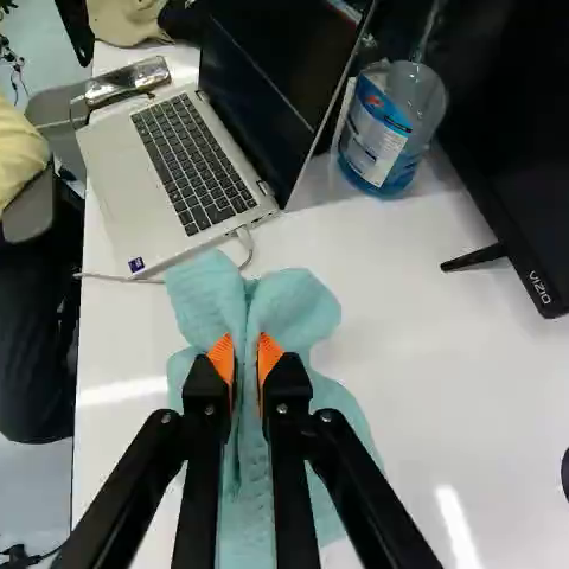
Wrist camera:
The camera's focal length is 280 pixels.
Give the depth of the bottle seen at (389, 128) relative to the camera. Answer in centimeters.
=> 30.3 centimeters
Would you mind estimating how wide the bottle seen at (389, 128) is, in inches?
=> 3.8 inches
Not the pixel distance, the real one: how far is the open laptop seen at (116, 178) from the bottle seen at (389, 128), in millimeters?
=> 368 millimeters
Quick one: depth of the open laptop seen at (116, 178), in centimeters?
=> 42.4 centimeters
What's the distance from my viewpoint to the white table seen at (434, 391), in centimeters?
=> 28.5 centimeters
